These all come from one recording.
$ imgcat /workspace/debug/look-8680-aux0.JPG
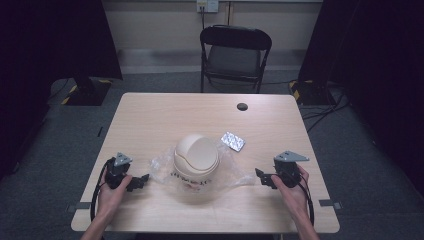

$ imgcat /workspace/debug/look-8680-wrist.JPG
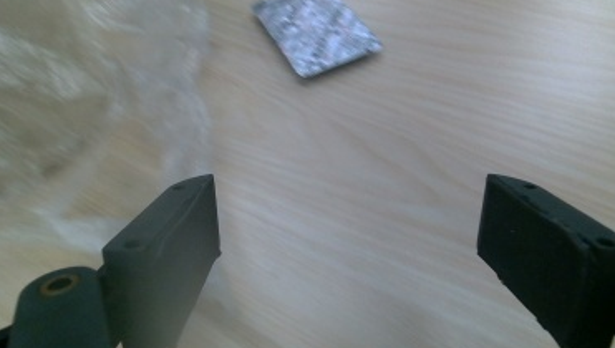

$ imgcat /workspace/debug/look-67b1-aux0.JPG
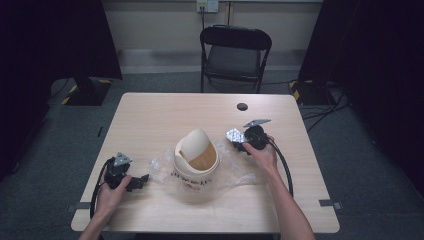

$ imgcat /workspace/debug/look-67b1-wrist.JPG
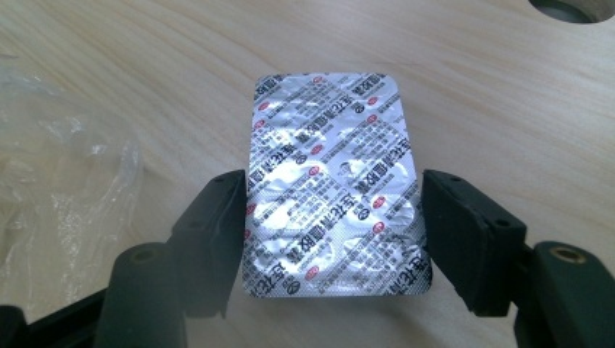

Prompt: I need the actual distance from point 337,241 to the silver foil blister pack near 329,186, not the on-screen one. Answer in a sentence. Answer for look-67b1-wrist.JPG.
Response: It's about 0.017 m.

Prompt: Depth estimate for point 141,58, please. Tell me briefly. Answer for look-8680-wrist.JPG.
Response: Looks like 0.234 m.

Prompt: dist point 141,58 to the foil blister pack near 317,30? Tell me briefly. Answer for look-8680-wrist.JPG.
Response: ~0.115 m

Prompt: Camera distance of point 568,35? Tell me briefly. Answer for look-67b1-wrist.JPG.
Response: Close to 0.179 m.

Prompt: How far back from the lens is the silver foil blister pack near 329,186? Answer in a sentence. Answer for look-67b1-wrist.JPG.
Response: That's 0.096 m.

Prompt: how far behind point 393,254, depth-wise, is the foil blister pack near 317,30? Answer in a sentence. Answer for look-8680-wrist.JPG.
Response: The foil blister pack near 317,30 sits 0.079 m further back.

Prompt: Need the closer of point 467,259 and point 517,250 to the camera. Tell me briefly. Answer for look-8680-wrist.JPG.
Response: Point 517,250.

